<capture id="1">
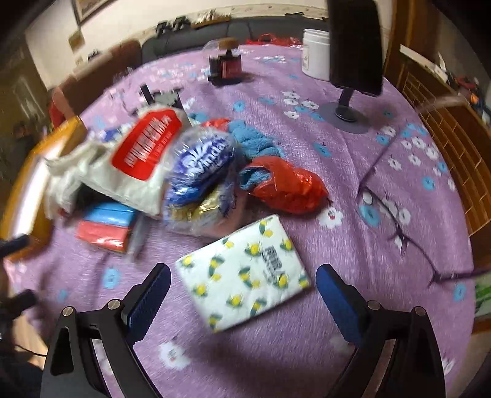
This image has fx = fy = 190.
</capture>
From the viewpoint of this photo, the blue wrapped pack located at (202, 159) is 119 millimetres away.
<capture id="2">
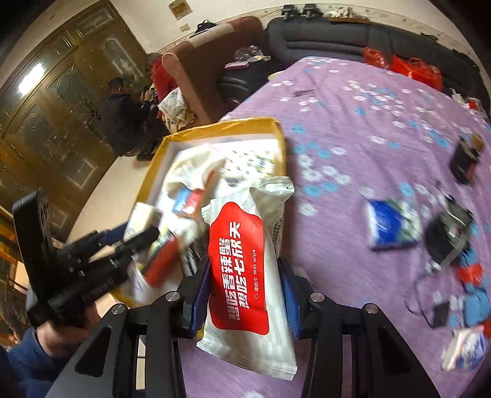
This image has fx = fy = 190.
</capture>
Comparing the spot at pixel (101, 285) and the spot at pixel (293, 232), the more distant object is the spot at pixel (293, 232).
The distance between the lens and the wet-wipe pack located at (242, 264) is 100 millimetres.
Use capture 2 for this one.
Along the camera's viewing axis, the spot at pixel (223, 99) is 1279 millimetres out.
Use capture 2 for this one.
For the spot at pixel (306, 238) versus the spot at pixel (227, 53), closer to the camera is the spot at pixel (306, 238).
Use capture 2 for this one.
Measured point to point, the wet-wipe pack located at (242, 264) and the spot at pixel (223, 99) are 1490 millimetres apart.
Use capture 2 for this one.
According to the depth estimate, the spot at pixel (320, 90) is 349 millimetres from the camera.
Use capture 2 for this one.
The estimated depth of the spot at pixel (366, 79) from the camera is 330 millimetres.
